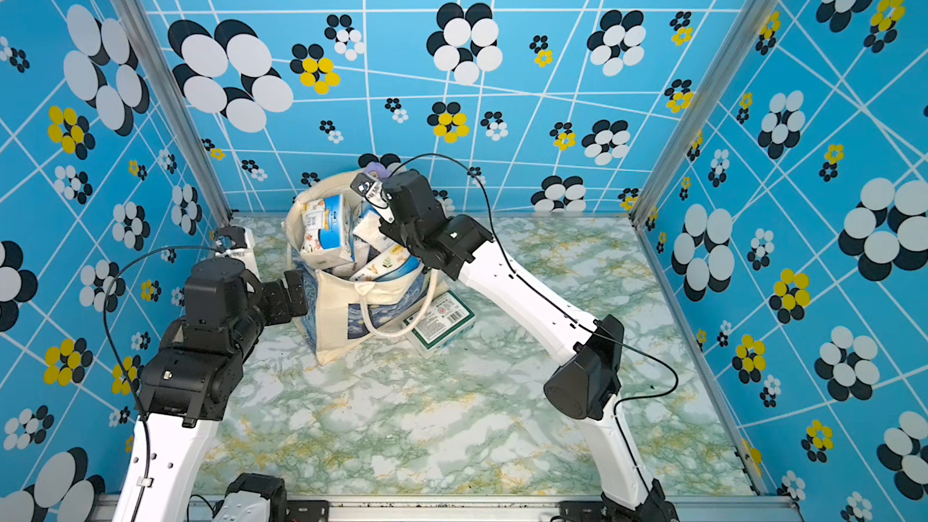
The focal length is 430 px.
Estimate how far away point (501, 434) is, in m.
0.849
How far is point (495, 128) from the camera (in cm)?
106.8
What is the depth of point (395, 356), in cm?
96.0
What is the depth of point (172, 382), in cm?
43.1
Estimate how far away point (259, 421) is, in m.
0.873
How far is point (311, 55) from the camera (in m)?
0.925
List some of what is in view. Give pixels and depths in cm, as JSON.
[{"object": "green white tissue pack", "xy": [449, 316], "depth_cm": 95.4}]
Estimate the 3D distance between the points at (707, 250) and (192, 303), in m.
1.069
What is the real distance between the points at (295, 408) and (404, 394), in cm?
22.4
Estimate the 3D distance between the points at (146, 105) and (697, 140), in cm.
124.5
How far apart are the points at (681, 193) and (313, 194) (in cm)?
90.3
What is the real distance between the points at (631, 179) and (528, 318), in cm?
79.4
